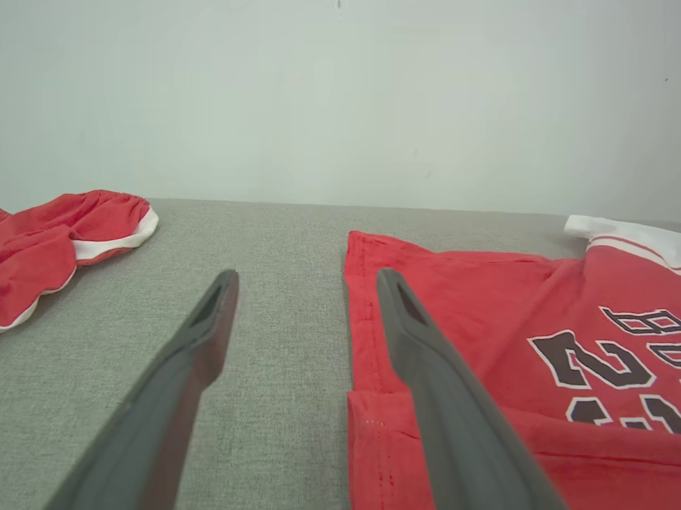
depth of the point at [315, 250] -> 338 mm.
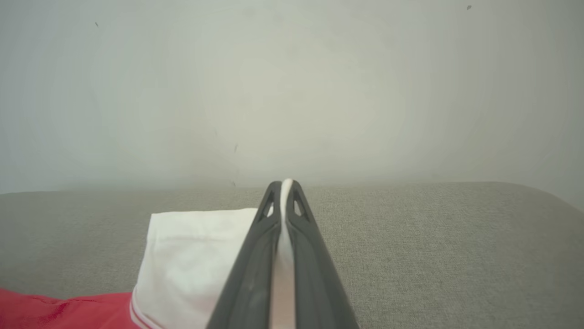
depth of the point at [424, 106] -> 366 mm.
